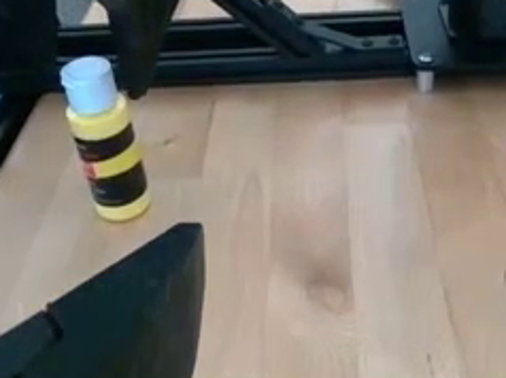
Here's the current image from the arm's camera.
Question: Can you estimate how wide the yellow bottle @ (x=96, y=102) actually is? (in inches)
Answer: 1.2

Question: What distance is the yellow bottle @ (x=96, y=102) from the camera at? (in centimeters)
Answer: 37.3

